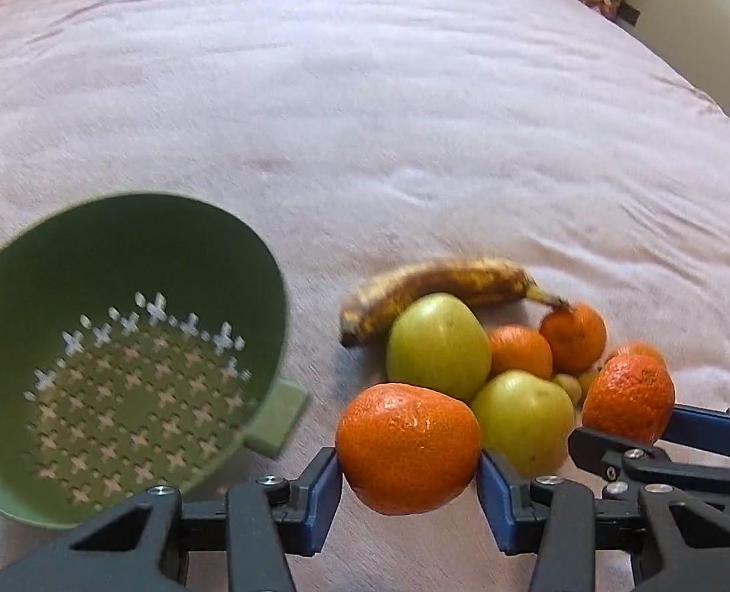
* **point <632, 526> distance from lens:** 8.4 cm
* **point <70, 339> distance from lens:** 28.7 cm
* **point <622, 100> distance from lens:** 68.8 cm
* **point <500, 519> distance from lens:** 10.6 cm
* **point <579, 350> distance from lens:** 29.6 cm
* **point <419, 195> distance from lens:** 42.4 cm
